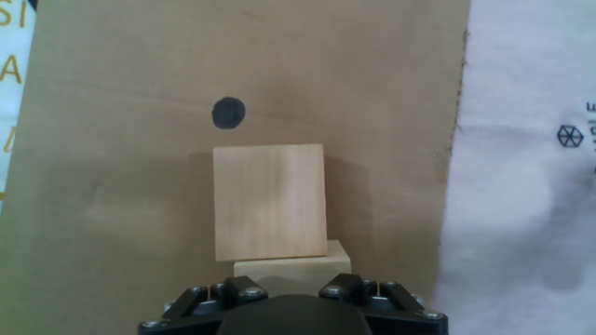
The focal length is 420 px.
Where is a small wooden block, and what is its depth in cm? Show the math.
Position in the image: (267, 176)
Endpoints: (267, 146), (271, 258)
Size in pixels = sqrt((271 - 267)^2 + (258 - 146)^2) = 112 px
Physical size: about 5.1 cm
Depth = focal length * physical size / size in pixels = 420 * 5.1 / 112 = 19.1 cm
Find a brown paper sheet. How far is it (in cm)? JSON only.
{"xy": [340, 69], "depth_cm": 29.0}
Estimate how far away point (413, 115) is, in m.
0.294
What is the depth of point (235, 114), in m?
0.284
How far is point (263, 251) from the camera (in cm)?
18.8
